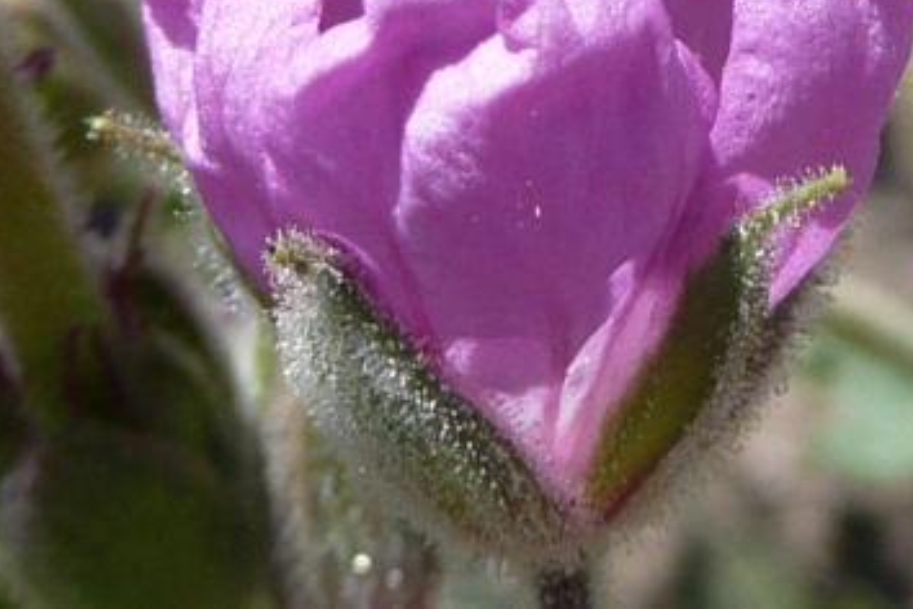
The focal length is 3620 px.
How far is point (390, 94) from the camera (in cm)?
7.2
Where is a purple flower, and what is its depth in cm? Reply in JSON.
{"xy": [535, 86], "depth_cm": 7.1}
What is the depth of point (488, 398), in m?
0.074
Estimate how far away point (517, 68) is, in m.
0.071
